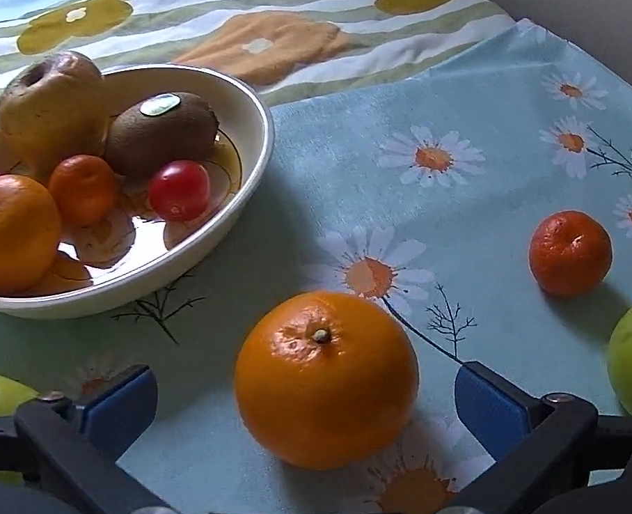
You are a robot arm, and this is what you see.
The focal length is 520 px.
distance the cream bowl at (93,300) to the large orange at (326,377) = 10.1cm
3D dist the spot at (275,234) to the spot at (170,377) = 8.8cm
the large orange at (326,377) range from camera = 14.7cm
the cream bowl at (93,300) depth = 18.9cm
